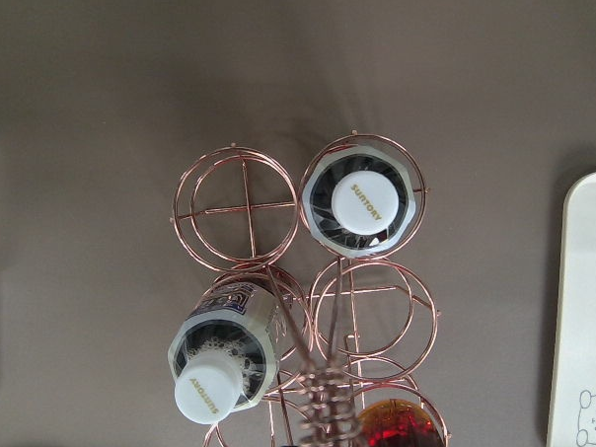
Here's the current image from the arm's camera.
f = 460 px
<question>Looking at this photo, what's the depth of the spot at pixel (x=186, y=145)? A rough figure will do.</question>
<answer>42 cm</answer>
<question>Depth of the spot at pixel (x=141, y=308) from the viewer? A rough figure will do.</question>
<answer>43 cm</answer>
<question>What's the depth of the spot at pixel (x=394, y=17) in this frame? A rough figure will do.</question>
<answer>42 cm</answer>
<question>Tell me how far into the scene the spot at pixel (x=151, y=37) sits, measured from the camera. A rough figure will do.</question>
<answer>41 cm</answer>
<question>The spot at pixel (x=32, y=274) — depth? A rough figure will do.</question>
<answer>42 cm</answer>
